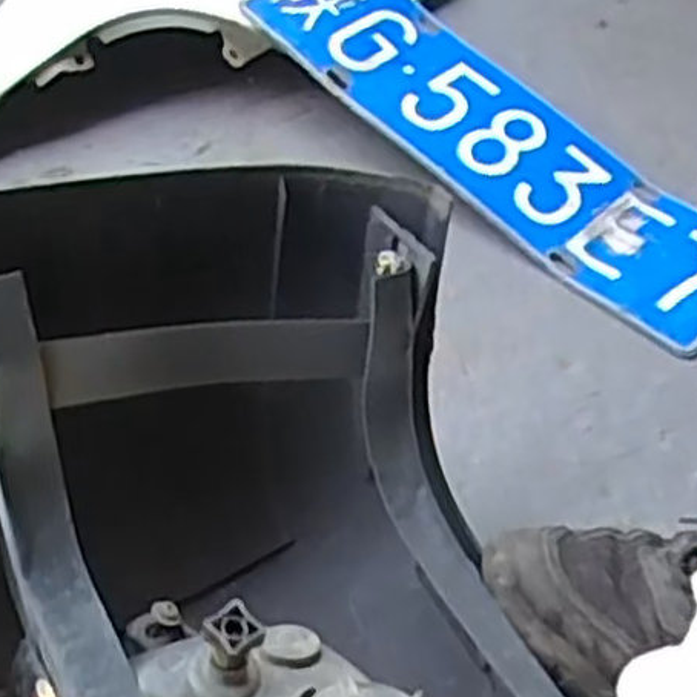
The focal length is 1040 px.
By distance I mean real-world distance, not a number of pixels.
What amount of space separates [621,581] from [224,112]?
1.611 ft

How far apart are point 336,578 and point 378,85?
420 millimetres

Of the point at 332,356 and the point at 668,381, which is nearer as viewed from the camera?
the point at 332,356

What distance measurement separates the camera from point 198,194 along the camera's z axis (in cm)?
48.5

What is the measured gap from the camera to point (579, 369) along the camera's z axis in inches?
27.36

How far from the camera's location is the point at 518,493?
0.627m

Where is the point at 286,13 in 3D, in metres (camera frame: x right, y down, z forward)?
(-0.050, -0.269, 0.820)

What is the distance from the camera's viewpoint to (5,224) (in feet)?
1.440

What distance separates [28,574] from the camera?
443mm

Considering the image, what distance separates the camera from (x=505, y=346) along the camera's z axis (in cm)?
69.7

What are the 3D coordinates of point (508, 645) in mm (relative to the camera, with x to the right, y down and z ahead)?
(72, 135, 486)

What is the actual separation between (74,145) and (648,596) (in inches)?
20.67

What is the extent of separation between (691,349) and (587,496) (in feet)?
0.491

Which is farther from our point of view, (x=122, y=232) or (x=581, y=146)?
(x=581, y=146)

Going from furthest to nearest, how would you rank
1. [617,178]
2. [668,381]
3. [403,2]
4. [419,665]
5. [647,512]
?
[403,2]
[617,178]
[668,381]
[647,512]
[419,665]

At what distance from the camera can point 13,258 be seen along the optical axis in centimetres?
45.1

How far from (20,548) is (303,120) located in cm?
48.4

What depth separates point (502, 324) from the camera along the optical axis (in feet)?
2.321

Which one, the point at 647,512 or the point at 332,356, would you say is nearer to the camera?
the point at 332,356

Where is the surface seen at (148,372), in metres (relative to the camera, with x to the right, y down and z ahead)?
(-0.089, 0.011, 0.458)

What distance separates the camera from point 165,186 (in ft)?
1.551

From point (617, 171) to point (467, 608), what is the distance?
0.442m

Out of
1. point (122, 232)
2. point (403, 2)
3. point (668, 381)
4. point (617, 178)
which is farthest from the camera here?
point (403, 2)
